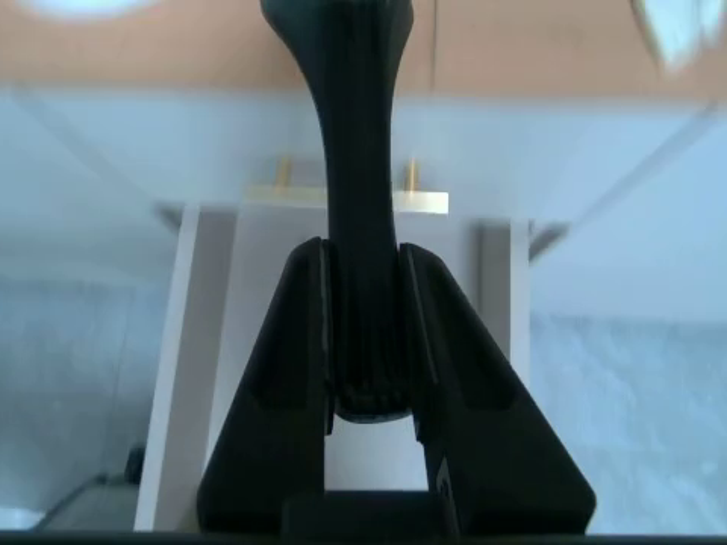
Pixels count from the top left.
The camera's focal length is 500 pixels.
Input: Can you tell how far pixel <552, 380> is from the camera?
Output: 952 mm
Input: i need the depth for pixel <714, 473>
Output: 946 mm
Input: Pixel <55, 298> — depth?
Output: 1000 mm
Input: Find the distance between pixel <514, 280> and the camera.
Output: 473 mm
Input: Give me the depth of pixel <38, 385>.
Output: 960 mm
